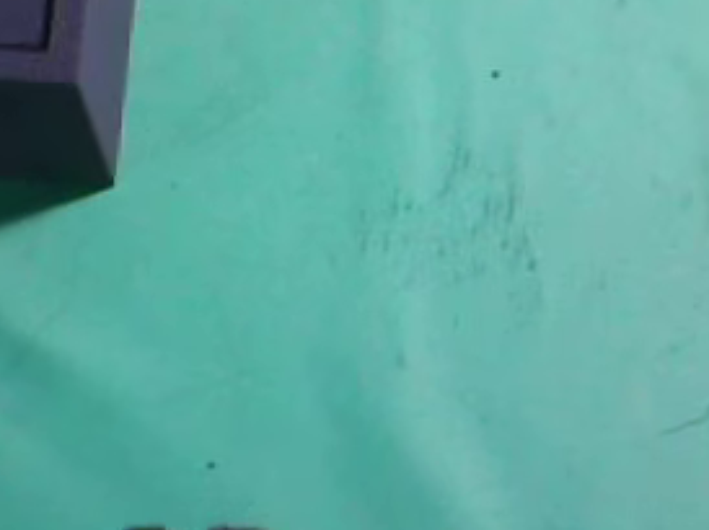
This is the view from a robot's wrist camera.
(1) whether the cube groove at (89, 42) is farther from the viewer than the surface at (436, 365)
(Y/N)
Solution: N.
